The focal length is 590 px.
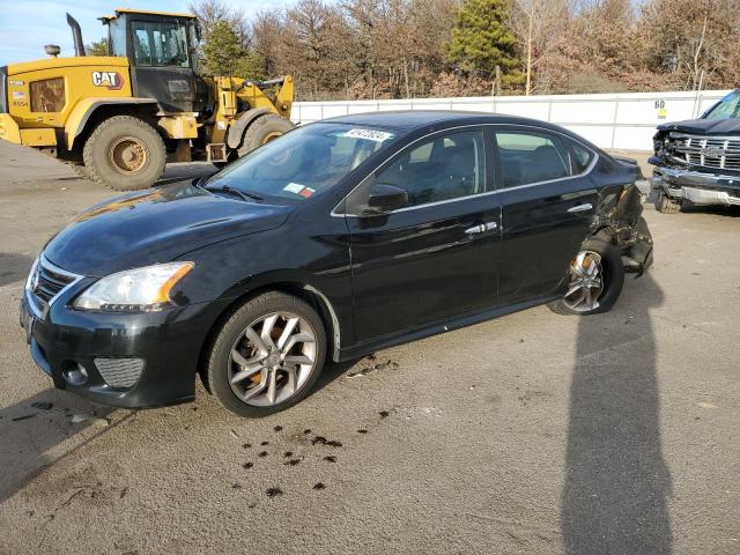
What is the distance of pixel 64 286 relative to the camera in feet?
9.71

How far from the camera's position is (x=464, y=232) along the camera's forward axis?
3764mm

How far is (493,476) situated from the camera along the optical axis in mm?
2789

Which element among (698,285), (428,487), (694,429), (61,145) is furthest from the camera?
(61,145)

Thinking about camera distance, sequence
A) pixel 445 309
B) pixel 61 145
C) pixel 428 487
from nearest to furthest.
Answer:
pixel 428 487, pixel 445 309, pixel 61 145

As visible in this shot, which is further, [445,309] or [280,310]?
[445,309]

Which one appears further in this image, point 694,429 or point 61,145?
point 61,145

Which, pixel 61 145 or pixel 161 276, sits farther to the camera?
pixel 61 145

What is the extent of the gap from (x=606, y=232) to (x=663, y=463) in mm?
2207

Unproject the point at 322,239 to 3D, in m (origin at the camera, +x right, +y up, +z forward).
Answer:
(-0.26, 0.21, 3.26)

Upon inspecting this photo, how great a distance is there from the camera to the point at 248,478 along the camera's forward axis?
9.07ft

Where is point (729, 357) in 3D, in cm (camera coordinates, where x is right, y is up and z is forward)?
(248, -56, 409)

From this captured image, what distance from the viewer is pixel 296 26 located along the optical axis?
152ft

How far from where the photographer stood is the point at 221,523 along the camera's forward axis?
247 centimetres

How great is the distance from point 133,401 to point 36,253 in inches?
180

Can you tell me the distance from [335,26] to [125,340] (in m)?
45.5

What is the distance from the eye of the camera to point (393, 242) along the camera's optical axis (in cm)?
348

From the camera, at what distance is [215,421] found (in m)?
3.24

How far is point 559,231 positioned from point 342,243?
5.93 feet

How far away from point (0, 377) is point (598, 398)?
366 centimetres

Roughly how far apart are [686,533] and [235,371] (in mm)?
2205

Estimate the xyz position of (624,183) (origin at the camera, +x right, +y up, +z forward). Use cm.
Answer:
(205, 76, 477)

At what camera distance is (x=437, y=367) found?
3.91m
